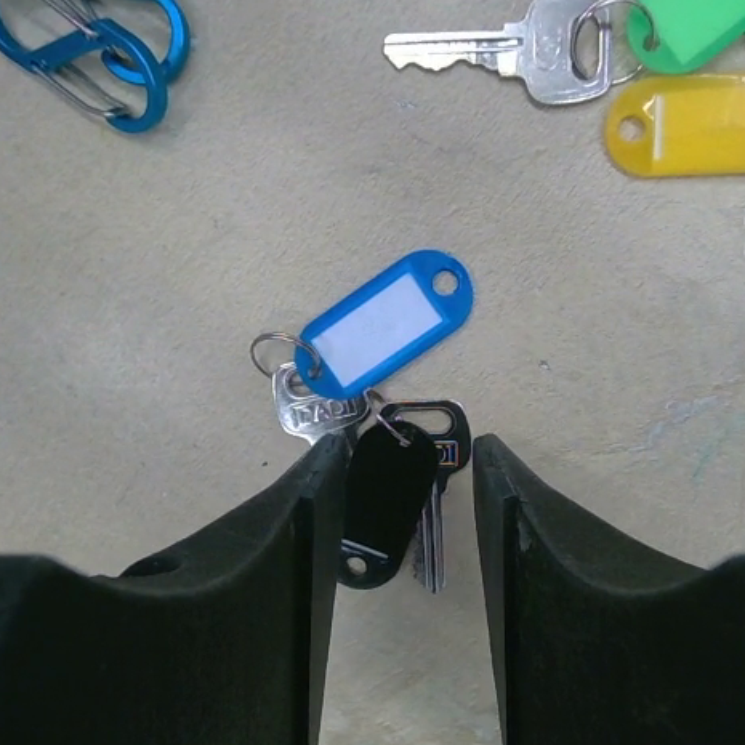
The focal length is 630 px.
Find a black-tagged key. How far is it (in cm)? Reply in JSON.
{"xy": [390, 479], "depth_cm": 16.1}
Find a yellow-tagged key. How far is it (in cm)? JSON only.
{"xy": [684, 124], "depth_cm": 14.3}
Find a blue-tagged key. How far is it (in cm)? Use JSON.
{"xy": [404, 311], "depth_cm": 15.5}
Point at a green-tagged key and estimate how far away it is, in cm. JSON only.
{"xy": [699, 20], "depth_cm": 13.8}
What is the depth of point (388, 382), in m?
0.162
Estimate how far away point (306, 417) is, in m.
0.163
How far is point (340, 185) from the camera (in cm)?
15.4
